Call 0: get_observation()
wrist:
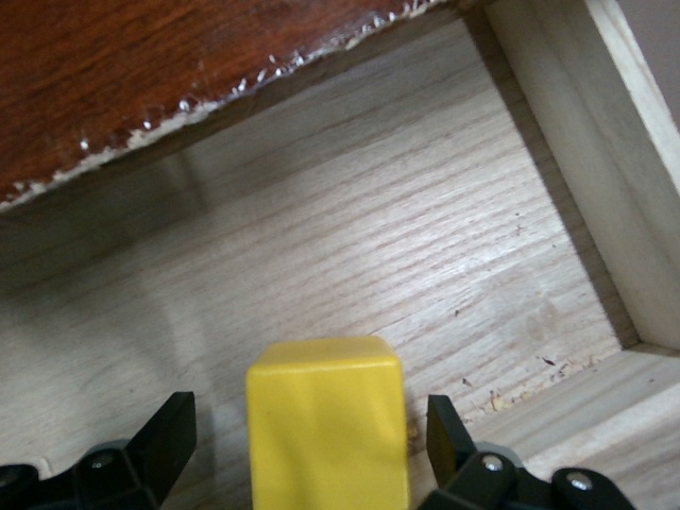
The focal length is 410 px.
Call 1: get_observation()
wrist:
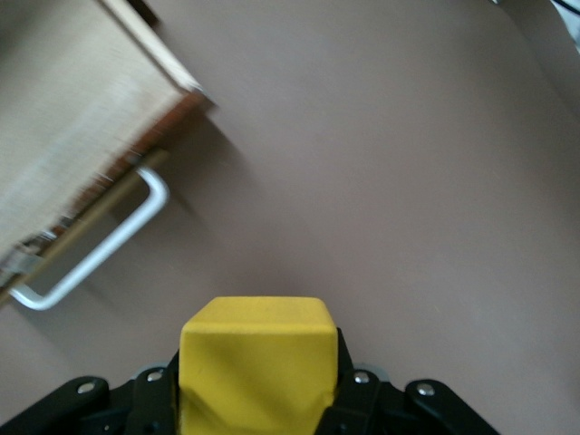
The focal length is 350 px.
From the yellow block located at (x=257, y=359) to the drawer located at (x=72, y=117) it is 30.8cm.
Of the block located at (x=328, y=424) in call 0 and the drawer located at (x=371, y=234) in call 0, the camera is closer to the block.
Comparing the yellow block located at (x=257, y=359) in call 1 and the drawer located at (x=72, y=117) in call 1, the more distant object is the drawer.
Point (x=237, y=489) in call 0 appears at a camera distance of 17.2cm.
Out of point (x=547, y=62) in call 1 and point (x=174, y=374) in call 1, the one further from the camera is point (x=547, y=62) in call 1.
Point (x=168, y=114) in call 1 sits 25.1cm from the camera.
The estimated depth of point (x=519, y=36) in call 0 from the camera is 16.7cm.
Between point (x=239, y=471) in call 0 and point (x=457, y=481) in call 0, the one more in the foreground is point (x=457, y=481) in call 0.
